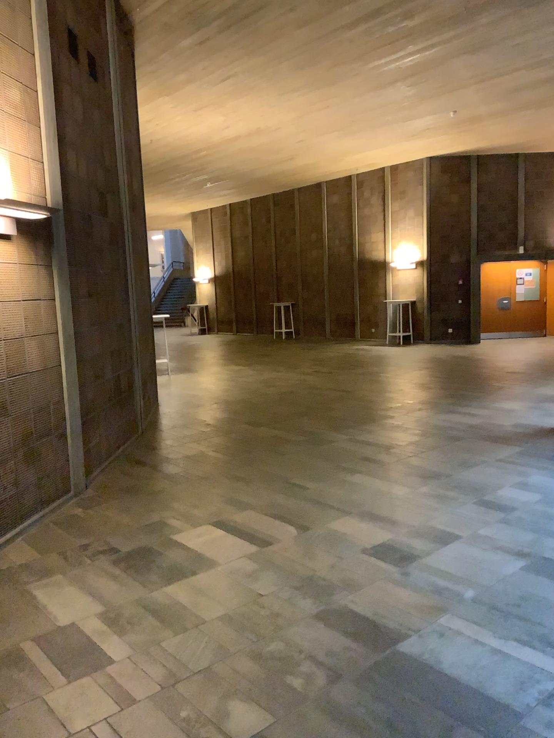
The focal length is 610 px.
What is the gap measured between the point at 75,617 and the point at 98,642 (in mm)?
298

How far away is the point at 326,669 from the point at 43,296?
3187mm

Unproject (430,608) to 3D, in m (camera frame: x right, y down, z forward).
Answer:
(0.74, 1.20, 2.96)

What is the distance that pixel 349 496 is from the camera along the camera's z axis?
4.60m

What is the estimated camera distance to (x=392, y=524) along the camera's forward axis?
4023 mm

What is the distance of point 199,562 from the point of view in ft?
11.7

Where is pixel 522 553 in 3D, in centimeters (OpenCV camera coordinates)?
(141, 110, 351)

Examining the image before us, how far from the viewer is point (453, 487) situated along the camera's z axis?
15.2 feet

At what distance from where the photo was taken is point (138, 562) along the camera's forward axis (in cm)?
360

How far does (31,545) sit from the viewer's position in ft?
12.8

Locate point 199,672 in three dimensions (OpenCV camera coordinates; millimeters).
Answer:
(-318, 1291, 2543)

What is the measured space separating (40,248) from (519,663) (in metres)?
3.88

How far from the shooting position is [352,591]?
10.4 ft

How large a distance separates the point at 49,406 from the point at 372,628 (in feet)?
9.27

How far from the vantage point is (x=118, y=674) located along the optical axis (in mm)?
2539

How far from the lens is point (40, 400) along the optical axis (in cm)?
438
